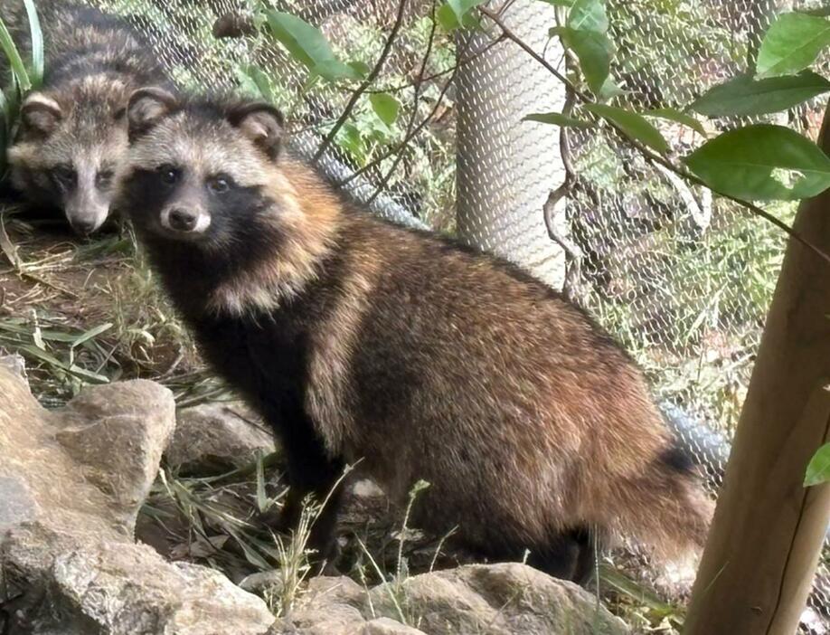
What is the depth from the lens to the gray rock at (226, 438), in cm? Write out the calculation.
Edges: (164, 460), (273, 436)
Physical size across the line of sight ~ 10.1 cm
Apparent size = sqrt((273 - 164)**2 + (460 - 436)**2) = 112 px
Focal length ~ 5240 px
Distance from the camera = focal length * physical size / apparent size = 5240 * 10.1 / 112 = 472.5 cm
